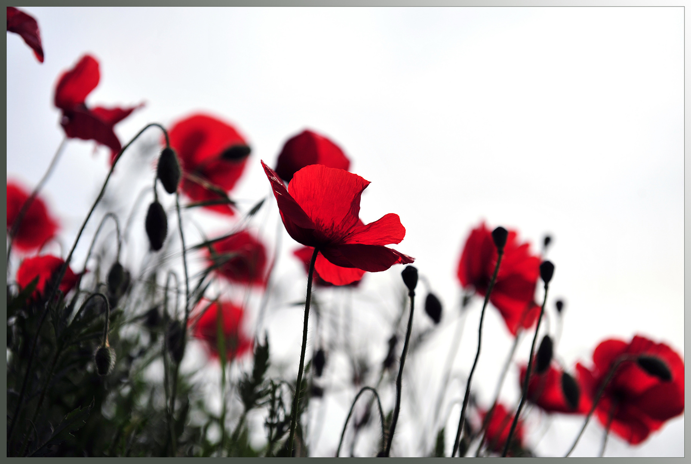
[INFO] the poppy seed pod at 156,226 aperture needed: 1.0 cm
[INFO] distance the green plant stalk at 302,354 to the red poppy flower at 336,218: 5.5 cm
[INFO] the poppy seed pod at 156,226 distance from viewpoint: 36.2 cm
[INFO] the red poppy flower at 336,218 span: 6.7 cm
